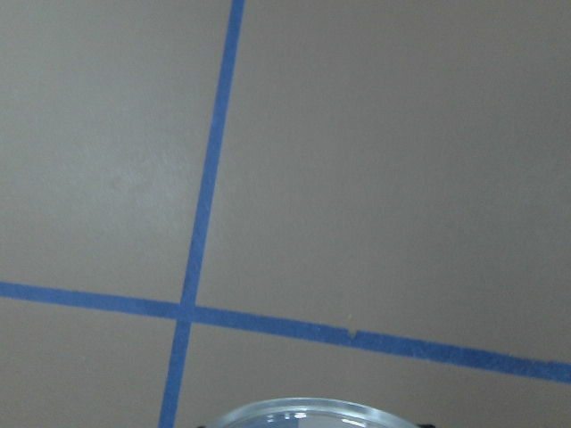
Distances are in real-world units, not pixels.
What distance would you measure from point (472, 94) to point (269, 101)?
137mm

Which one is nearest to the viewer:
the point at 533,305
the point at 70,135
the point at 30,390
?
the point at 533,305

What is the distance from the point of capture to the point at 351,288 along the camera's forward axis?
0.853ft

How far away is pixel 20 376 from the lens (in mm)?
279

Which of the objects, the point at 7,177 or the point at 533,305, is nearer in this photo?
the point at 533,305

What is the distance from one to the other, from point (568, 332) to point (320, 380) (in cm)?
14.9

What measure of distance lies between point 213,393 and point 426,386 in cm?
12.8

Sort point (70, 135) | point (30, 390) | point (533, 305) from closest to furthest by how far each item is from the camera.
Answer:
1. point (533, 305)
2. point (30, 390)
3. point (70, 135)

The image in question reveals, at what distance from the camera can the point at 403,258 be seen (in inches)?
10.26

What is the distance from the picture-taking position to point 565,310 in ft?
0.804

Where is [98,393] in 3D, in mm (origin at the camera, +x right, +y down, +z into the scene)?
(-121, 115, 267)

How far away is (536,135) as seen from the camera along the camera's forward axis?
0.868 ft

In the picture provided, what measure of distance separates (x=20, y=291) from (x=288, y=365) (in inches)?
7.89

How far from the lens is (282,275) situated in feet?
0.878

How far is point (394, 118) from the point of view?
0.279 meters

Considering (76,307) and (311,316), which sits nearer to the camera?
(311,316)

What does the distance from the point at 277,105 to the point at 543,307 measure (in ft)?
0.692

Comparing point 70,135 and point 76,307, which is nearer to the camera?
point 76,307

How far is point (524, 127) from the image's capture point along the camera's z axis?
26.7cm

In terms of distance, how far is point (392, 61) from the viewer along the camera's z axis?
28.8cm

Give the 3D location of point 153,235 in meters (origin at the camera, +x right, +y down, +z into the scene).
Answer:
(-0.090, 0.014, 0.282)

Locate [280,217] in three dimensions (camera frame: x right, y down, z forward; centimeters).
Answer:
(-0.3, 0.1, 27.6)

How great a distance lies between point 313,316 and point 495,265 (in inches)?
4.55
